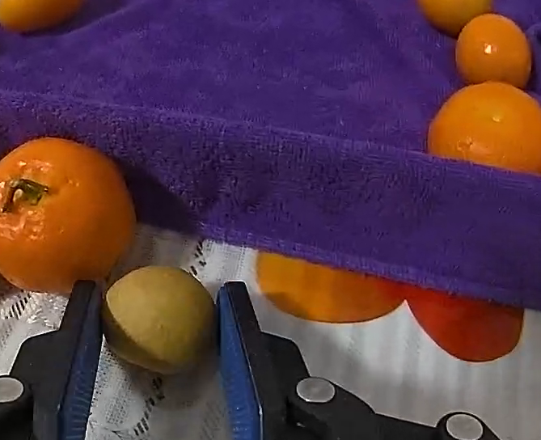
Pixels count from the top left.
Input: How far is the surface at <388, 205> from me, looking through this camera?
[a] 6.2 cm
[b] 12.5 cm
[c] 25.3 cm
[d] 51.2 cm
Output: [b] 12.5 cm
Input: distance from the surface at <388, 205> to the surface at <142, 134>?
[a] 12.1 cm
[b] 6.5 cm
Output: [b] 6.5 cm
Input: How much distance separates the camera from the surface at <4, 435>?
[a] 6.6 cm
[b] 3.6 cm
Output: [a] 6.6 cm
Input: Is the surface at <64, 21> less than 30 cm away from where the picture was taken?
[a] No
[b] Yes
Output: [b] Yes
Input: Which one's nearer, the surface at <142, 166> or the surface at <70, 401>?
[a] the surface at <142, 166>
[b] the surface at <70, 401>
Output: [b] the surface at <70, 401>
